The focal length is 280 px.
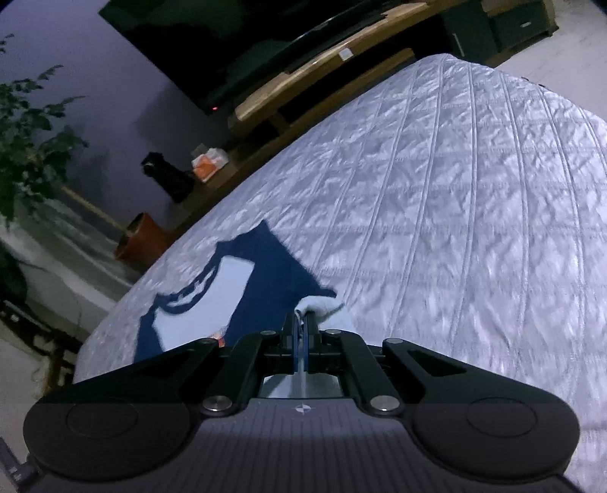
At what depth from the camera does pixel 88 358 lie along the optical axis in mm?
542

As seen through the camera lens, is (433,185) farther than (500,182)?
Yes

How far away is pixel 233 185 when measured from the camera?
82.9cm

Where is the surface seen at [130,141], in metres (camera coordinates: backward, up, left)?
(-0.968, 0.488, 0.746)

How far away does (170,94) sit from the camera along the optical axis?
0.898m

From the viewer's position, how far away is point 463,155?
0.736 ft

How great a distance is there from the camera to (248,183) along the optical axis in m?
0.441

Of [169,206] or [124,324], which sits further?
[169,206]

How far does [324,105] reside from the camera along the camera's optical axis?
723 mm

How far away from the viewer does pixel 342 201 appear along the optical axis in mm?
286

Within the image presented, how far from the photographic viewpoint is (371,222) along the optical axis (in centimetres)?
24.9

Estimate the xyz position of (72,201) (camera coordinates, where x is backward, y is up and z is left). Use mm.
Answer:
(-992, 253, 1113)

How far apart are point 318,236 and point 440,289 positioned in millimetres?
136

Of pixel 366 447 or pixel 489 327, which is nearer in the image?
pixel 366 447

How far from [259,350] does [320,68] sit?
799 mm

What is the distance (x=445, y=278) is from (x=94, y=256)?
51.07 inches

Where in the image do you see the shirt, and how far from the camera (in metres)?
[265,273], 0.294 metres

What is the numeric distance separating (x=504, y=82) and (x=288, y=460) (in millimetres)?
403
